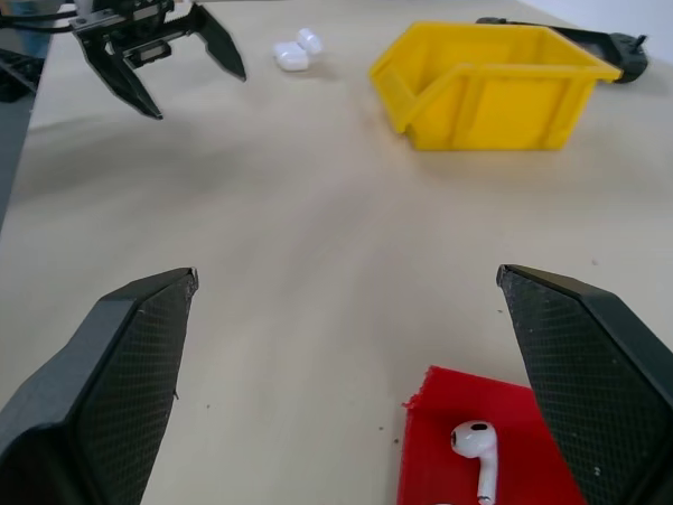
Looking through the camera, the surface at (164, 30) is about 33.8 centimetres away.
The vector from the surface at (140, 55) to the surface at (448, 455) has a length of 34.2 centimetres.
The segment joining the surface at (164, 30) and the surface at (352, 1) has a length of 56.3 centimetres.
